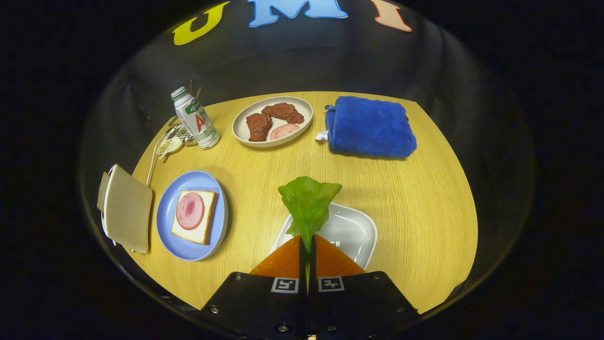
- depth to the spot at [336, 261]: 9.0 cm
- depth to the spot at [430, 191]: 23.3 cm
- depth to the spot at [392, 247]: 19.2 cm
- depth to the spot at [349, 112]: 27.7 cm
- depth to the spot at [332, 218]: 22.6 cm
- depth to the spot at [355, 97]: 30.3 cm
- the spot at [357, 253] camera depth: 19.3 cm
